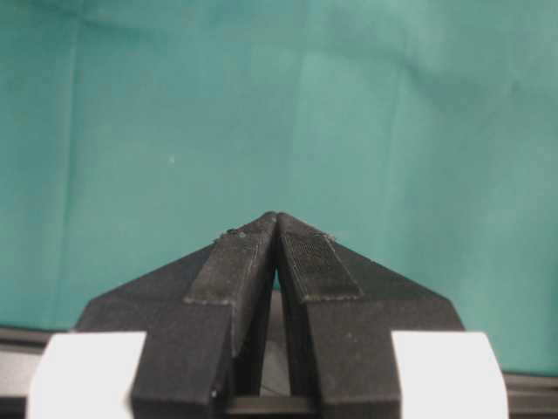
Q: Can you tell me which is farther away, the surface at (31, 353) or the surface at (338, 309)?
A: The surface at (31, 353).
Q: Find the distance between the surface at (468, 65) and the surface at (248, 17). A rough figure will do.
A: 17 cm.
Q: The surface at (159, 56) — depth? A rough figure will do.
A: 41 cm.
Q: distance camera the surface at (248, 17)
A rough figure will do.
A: 41 cm.
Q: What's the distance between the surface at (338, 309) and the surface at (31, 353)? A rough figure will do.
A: 40 cm.
